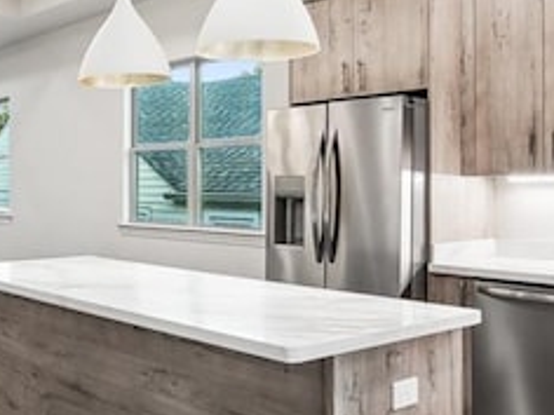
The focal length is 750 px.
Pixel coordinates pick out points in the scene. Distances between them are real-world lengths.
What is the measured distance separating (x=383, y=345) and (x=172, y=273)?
133 centimetres

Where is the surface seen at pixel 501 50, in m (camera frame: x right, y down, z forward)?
(1.07, -0.79, 4.03)

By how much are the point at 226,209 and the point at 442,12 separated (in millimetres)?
2326

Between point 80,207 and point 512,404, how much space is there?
4375 millimetres

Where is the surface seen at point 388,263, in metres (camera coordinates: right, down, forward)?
(0.52, 0.28, 3.97)

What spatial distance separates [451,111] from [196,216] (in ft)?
8.04

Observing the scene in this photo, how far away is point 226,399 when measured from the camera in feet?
7.78

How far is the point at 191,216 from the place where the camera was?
597cm

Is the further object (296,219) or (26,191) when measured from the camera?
(26,191)

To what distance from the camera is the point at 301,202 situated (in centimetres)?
434

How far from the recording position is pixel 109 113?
21.5ft

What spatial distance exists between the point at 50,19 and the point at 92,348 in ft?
15.1

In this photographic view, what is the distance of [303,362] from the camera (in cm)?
205

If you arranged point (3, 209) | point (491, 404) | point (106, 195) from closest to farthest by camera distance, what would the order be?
point (491, 404) < point (106, 195) < point (3, 209)

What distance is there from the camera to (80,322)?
2929mm

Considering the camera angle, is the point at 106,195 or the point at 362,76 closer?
the point at 362,76

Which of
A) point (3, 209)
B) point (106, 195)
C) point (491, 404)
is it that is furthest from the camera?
point (3, 209)

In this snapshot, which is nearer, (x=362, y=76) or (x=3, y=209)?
(x=362, y=76)

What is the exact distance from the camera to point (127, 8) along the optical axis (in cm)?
308

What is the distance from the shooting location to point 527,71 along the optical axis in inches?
156

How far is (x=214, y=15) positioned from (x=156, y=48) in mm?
646

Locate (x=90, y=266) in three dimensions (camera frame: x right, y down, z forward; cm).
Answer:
(-92, 29, 359)

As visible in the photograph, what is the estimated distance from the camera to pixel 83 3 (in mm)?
6046
